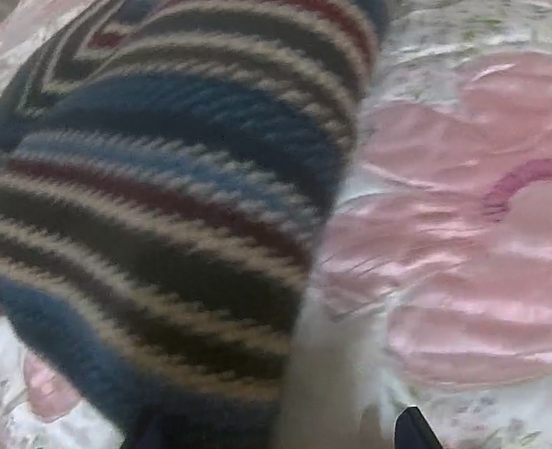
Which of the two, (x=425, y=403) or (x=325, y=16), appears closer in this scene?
(x=425, y=403)

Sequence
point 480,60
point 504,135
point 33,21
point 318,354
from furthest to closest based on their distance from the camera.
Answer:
point 33,21 > point 480,60 > point 504,135 > point 318,354

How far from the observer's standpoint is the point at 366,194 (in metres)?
0.184

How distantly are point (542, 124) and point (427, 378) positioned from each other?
0.414ft

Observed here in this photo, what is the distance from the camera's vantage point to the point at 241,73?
0.143 meters

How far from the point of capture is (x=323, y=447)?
0.436 ft

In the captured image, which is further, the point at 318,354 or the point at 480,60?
the point at 480,60

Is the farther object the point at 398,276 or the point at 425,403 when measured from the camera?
the point at 398,276

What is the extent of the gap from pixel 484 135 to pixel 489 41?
0.218ft

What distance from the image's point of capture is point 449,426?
0.124 m

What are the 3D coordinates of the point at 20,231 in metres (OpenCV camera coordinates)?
(-0.108, -0.001, 0.158)

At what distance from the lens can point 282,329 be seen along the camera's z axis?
0.136 metres

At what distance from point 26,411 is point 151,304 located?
0.161m

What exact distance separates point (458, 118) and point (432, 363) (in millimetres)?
115

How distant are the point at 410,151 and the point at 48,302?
0.165 metres

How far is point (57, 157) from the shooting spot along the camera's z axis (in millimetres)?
161

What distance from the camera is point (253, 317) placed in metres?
0.130

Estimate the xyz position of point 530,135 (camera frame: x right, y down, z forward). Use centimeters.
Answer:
(11.2, -4.5, 16.4)

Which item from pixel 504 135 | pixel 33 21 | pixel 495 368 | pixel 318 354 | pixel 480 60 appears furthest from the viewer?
pixel 33 21

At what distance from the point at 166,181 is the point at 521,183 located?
139 millimetres

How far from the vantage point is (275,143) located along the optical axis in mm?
141

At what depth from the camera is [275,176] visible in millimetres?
140

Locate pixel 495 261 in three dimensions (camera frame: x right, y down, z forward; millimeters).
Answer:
(83, 11, 145)
